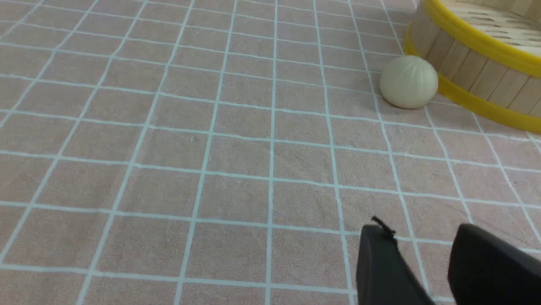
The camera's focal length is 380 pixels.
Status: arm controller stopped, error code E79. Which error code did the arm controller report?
E79
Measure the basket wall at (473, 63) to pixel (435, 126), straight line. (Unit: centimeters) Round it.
roughly 7cm
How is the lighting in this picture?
Rather dim and soft
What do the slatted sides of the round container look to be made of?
Wood or bamboo
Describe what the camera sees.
A grid-patterned surface with pale lines fills most of the view. At the upper right, a pale, rounded object sits beside a round container with yellow rims and slatted sides. Dark gripper fingers show at the lower right.
